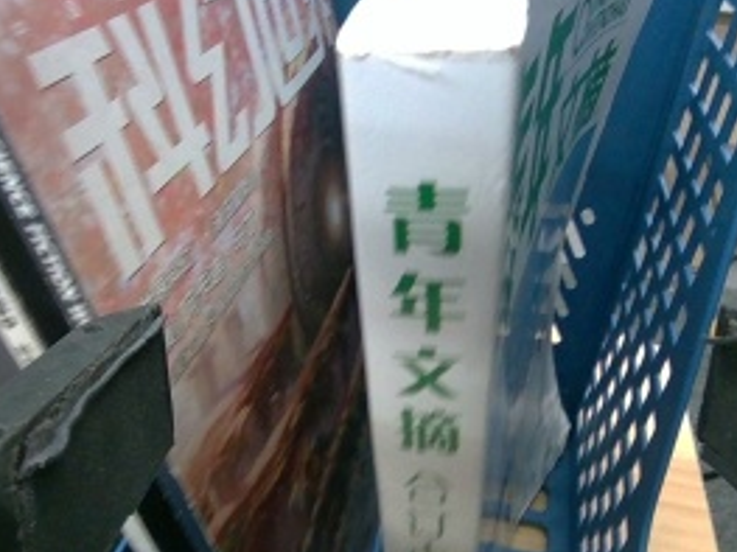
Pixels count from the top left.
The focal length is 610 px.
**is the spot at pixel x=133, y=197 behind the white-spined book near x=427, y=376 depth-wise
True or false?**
true

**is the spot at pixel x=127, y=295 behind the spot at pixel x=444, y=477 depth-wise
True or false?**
true

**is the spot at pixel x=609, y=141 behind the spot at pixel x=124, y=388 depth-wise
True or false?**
true

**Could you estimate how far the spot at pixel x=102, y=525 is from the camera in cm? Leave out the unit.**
7.4

